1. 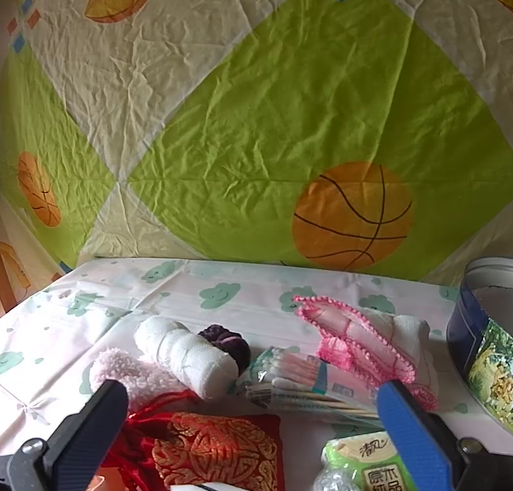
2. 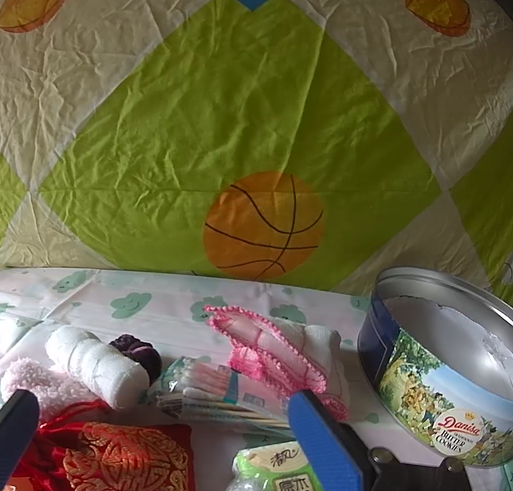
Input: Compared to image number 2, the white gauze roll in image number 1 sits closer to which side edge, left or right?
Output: right
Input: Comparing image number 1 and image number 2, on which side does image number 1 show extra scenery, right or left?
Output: left
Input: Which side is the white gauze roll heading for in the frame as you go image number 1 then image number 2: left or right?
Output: left
